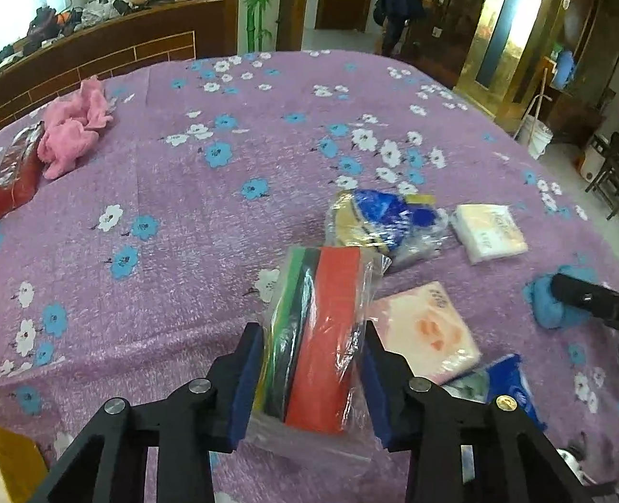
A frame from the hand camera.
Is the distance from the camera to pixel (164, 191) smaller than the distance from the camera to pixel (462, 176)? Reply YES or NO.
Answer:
YES
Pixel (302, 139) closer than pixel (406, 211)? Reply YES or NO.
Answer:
NO
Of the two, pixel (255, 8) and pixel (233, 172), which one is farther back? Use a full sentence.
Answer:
Depth comparison of pixel (255, 8) and pixel (233, 172): the farther is pixel (255, 8).
